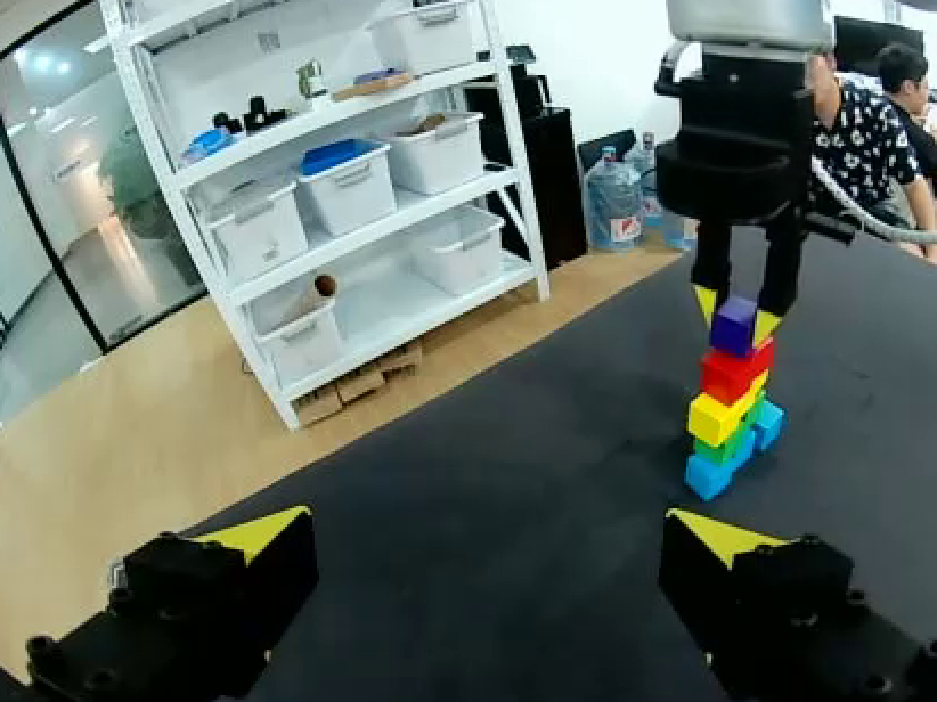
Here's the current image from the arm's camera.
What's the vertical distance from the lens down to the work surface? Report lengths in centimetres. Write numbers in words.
thirty-five centimetres
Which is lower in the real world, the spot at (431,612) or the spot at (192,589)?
the spot at (431,612)
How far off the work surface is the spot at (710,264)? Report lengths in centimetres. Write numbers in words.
eighteen centimetres
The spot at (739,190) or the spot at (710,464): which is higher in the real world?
the spot at (739,190)
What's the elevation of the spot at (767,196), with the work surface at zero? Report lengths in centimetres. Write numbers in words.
twenty-six centimetres
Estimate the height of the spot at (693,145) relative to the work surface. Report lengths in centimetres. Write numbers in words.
twenty-seven centimetres
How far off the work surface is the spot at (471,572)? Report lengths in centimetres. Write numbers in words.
zero centimetres
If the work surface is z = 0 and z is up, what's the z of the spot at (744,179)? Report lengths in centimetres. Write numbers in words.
twenty-seven centimetres
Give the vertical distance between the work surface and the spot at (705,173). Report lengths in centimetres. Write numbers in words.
twenty-seven centimetres
